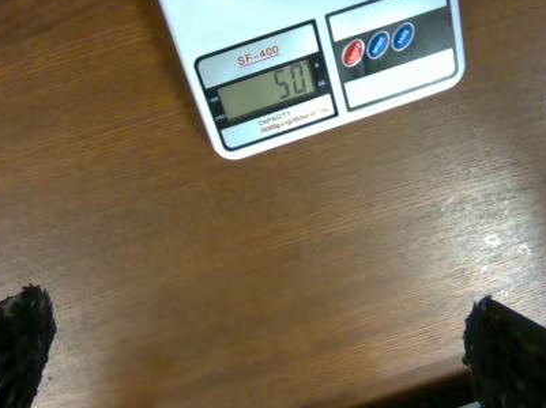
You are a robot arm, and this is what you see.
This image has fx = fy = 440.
- length the display near (281, 86) please
Use m. Format: JSON
- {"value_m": 0.051}
- Tell me how far into the scene the white scale near (313, 19) sits, measured from the camera. Use m. Format: JSON
- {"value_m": 0.233}
- What does the display near (281, 86) measure across? Use m. Format: JSON
- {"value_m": 0.019}
